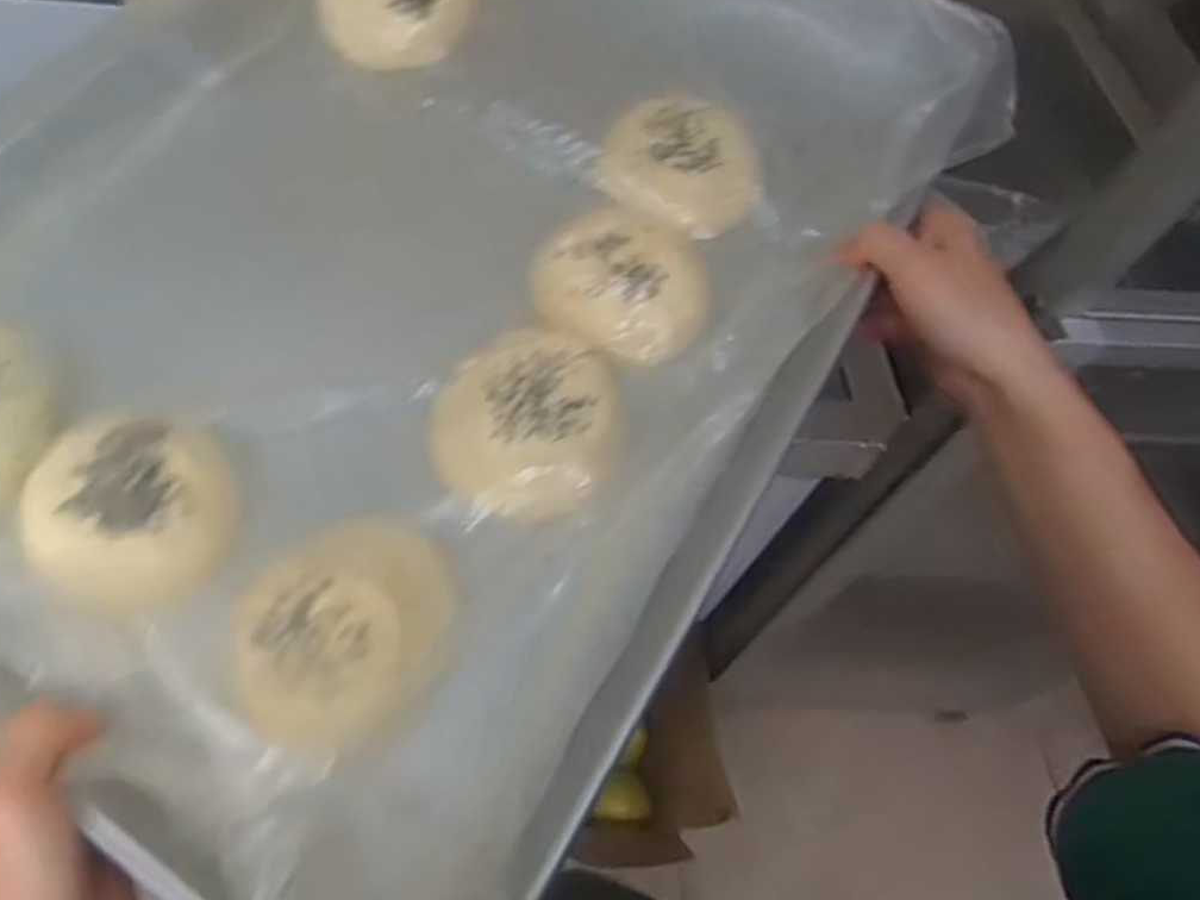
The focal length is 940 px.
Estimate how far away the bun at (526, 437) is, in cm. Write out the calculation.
Edge pixels: (429, 422), (623, 422)
Actual size ≈ 9.2 cm
Size in pixels = 623 - 429 = 194 px
Depth = focal length * actual size / size in pixels = 940 * 9.2 / 194 = 44.6 cm
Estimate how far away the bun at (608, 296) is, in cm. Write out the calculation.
Edge pixels: (540, 248), (702, 330)
Actual size ≈ 9.5 cm
Size in pixels = sqrt((702 - 540)^2 + (330 - 248)^2) = 182 px
Depth = focal length * actual size / size in pixels = 940 * 9.5 / 182 = 49.1 cm
